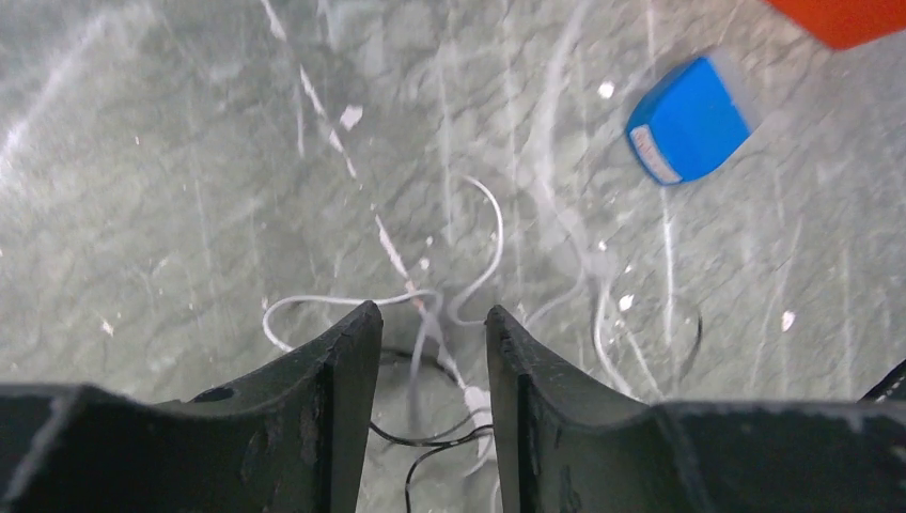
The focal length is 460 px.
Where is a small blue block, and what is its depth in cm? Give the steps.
Location: (693, 118)
Edges: (638, 156), (744, 86)
Apparent size = √((744 - 638)² + (156 - 86)²) = 127 px
True size ≈ 5.5 cm
Depth = focal length × true size / apparent size = 460 × 5.5 / 127 = 19.9 cm
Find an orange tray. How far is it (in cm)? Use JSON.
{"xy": [847, 21], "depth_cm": 22.8}
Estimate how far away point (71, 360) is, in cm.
14.2
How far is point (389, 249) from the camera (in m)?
0.17
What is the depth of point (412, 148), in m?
0.17
